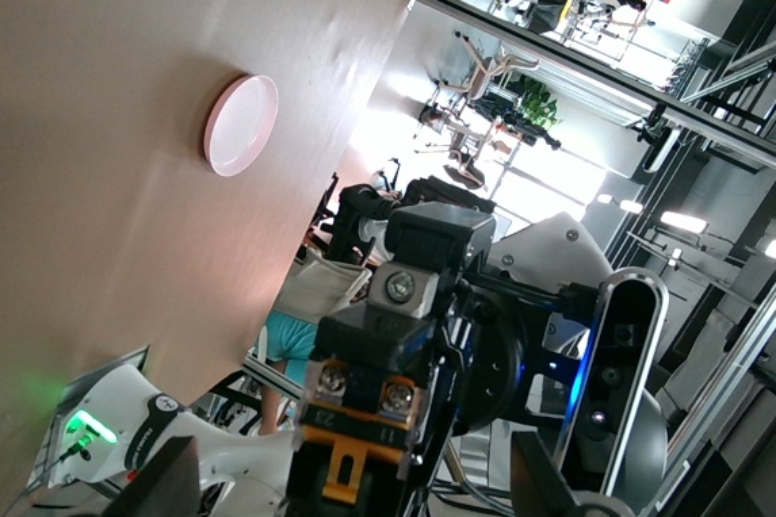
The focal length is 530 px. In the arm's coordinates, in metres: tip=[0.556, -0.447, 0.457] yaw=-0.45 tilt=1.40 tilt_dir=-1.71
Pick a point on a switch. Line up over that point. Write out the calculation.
Switch: at (362, 448)
Spot straight below the gripper: (358, 442)
Error right in the image ~ -0.002 m
Error up in the image ~ -0.003 m
Image right, in the arm's axes = (cos(yaw), sin(yaw)) = (cos(-0.45), sin(-0.45)) = (0.900, -0.435)
Image up, in the arm's axes = (-sin(yaw), cos(yaw)) = (0.435, 0.900)
Move = error right * image right + error up * image up = -0.002 * (0.900, -0.435) + (-0.003) * (0.435, 0.900) = (-0.003, -0.002) m
New position = tip + move = (0.556, -0.447) + (-0.003, -0.002) = (0.553, -0.449) m
Distance to move = sqrt((-0.003)**2 + (-0.002)**2) = 0.004 m
Lined up to begin with (within 0.02 m)? 0.004 < 0.02, so yes
